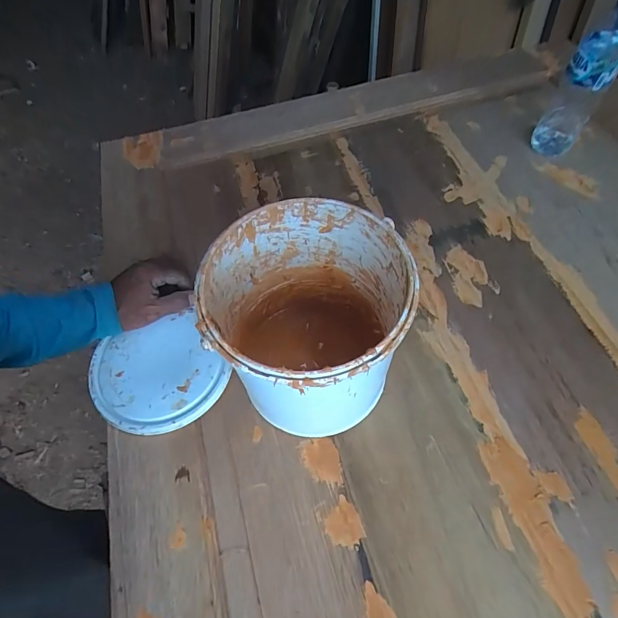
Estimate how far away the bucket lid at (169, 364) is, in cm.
46.3
